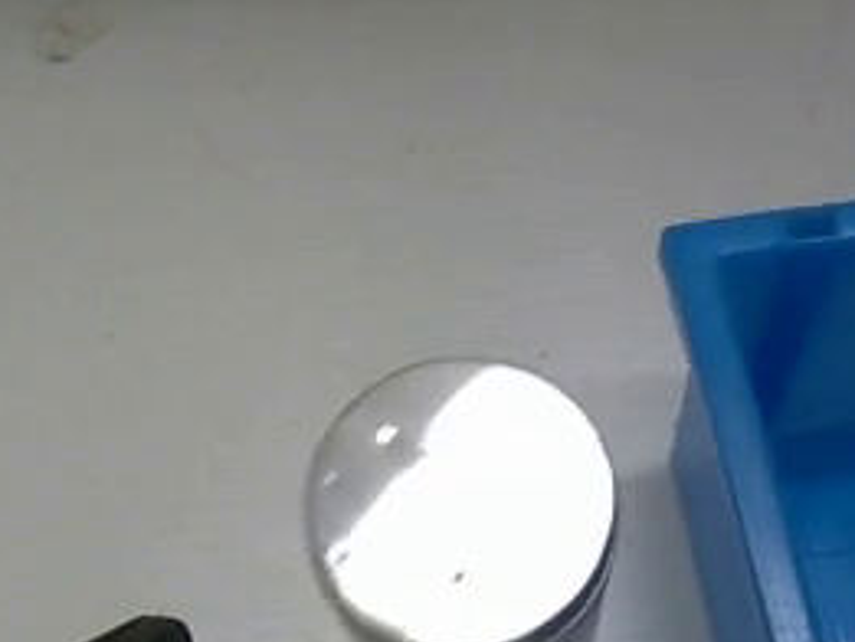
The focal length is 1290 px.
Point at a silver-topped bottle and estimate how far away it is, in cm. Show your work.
Pixel: (463, 509)
Edges: (316, 571), (607, 571)
Apparent size = 607 - 316 = 291 px
Actual size ≈ 5.3 cm
Distance from the camera = focal length × actual size / apparent size = 1290 × 5.3 / 291 = 23.5 cm
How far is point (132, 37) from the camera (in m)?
0.456
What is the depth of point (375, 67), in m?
0.458
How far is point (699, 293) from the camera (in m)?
0.303
